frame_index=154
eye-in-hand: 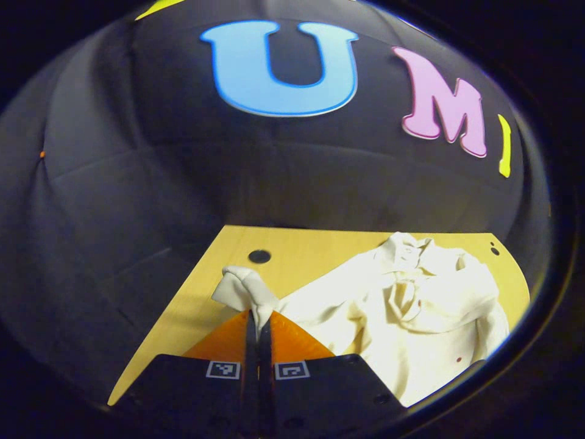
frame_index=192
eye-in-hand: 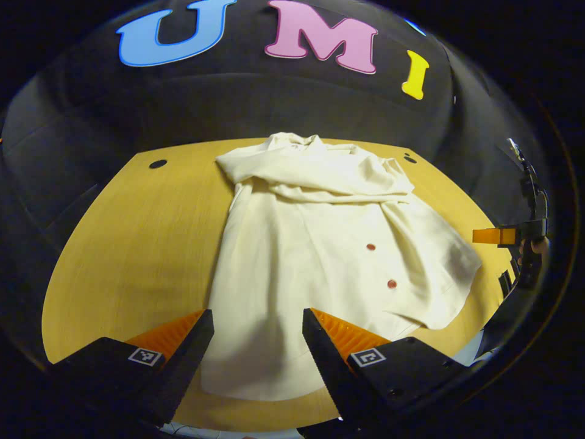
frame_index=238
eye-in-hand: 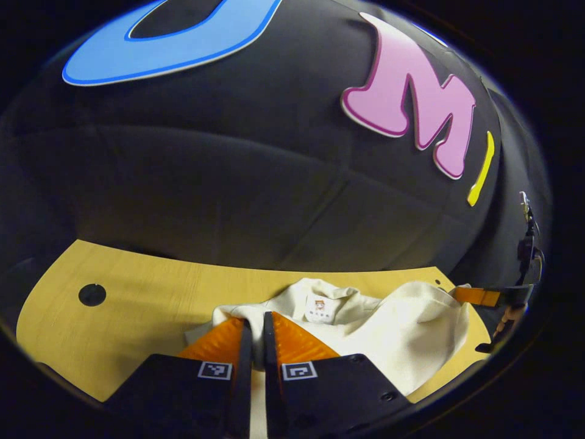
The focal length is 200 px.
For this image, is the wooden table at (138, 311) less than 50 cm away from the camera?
yes
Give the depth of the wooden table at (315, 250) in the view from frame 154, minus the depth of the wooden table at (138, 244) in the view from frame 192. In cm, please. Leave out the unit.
24.3
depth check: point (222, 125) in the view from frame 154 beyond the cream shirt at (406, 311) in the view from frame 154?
yes
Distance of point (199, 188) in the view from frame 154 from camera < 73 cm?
yes
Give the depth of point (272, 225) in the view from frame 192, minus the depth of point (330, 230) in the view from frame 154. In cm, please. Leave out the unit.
-27.4
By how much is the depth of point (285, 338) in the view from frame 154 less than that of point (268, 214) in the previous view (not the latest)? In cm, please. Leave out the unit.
20.8
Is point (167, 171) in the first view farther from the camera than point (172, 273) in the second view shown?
yes
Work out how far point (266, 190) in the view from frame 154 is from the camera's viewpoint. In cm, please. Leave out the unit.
47.0
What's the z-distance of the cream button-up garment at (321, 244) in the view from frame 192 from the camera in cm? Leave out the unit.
26.7
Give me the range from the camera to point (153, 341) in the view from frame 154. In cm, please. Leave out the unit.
20.2
